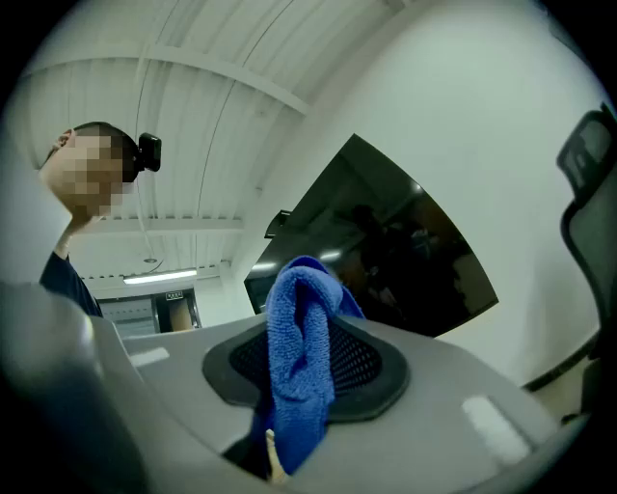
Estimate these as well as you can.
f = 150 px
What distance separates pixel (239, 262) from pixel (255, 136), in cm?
208.4 centimeters
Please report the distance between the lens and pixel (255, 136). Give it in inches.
51.0 inches
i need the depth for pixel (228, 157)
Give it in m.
1.337 meters
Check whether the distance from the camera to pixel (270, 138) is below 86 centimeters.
no
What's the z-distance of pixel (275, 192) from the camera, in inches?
64.4 inches
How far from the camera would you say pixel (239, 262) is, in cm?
255.0 centimeters
